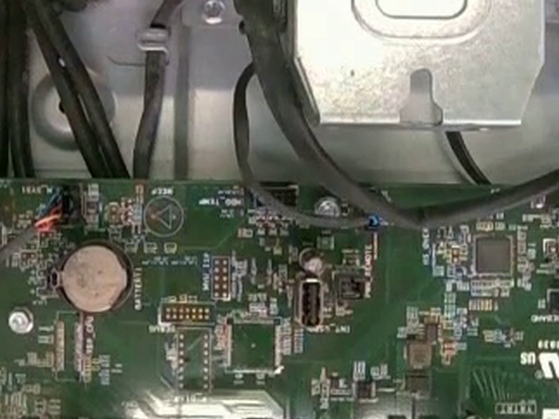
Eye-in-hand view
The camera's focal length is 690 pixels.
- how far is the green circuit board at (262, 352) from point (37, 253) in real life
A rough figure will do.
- Just about 3 inches.
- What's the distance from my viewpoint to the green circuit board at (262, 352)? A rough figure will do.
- Depth: 8 inches.
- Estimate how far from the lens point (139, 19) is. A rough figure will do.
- About 9 inches.
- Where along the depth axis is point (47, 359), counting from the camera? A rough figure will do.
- 8 inches from the camera.
